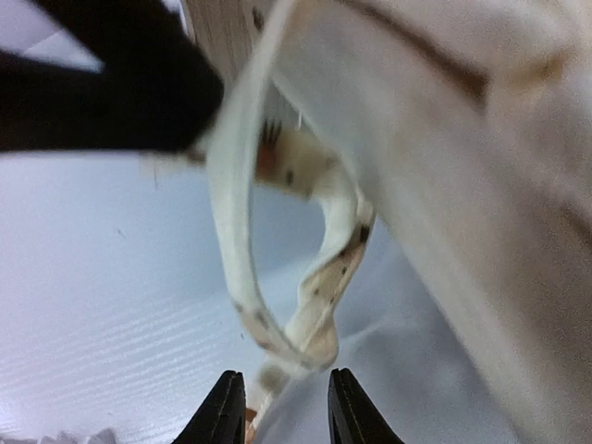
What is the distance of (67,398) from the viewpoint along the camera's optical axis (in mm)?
118

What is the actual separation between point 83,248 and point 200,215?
0.242 feet

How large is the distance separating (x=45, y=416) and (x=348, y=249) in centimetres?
17.7

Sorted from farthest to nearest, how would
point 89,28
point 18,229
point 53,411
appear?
point 18,229, point 53,411, point 89,28

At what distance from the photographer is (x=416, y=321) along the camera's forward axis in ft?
0.449

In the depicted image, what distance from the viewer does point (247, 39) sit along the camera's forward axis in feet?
0.303

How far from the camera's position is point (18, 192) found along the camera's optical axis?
0.578 ft

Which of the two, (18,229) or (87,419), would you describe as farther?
(18,229)

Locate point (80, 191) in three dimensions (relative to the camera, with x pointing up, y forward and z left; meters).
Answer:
(0.020, 0.173, 0.134)

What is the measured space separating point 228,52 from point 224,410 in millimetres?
108

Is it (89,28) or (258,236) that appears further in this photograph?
(258,236)

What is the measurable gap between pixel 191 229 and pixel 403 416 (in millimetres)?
138

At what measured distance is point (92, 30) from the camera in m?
0.027

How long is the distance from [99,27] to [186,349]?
135mm

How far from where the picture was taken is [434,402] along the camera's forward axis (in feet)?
0.391

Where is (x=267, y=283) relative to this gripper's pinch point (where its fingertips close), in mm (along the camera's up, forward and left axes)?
(24, 54, 10)

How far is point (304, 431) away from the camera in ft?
0.382

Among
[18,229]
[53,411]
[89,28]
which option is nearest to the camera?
[89,28]

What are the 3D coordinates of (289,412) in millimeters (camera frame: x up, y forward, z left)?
(-82, 121, 0)

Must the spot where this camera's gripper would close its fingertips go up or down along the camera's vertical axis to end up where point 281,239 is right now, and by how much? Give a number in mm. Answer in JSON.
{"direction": "up", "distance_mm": 44}

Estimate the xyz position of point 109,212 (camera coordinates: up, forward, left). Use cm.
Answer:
(0.6, 16.6, 10.5)

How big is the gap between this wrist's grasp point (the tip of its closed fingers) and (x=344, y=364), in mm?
45

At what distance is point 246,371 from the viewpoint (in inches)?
5.07

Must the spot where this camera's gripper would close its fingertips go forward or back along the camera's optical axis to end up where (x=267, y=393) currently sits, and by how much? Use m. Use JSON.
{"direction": "forward", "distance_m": 0.031}

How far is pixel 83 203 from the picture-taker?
6.67 inches

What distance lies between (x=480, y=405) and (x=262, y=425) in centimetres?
10.3
